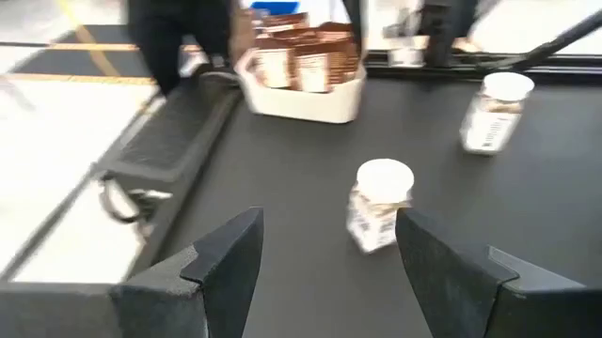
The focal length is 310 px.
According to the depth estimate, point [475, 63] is 0.566 m from the camera.
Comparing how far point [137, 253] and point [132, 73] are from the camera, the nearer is point [137, 253].
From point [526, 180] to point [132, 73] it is 2.678 m.
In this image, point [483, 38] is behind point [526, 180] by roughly 0.257 m.
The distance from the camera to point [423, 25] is 0.531 m.
